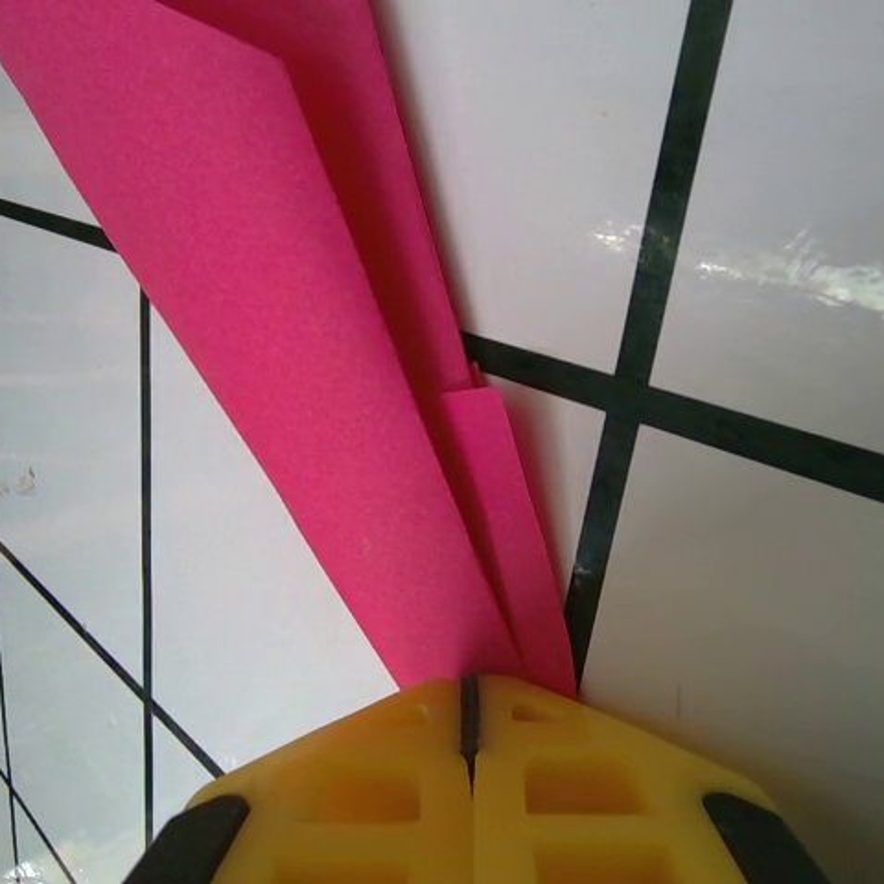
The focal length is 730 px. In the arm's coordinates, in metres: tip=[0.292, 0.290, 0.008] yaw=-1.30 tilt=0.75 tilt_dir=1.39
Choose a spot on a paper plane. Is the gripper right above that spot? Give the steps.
Paper plane: at (277, 297)
Where the gripper would land: (487, 709)
Error right in the picture: about -0.018 m
Error up in the picture: about 0.054 m
Picture right, in the arm's axes = (cos(yaw), sin(yaw)) = (cos(-1.30), sin(-1.30)) = (0.267, -0.964)
Picture up, in the arm's axes = (-sin(yaw), cos(yaw)) = (0.964, 0.267)
Move = error right * picture right + error up * picture up = -0.018 * (0.267, -0.964) + 0.054 * (0.964, 0.267) = (0.047, 0.032) m
New position = tip + move = (0.292, 0.290) + (0.047, 0.032) = (0.339, 0.322) m
Length of the move = sqrt(0.047^2 + 0.032^2) = 0.057 m
Lined up (within 0.02 m)? 0.057 >= 0.02, so no
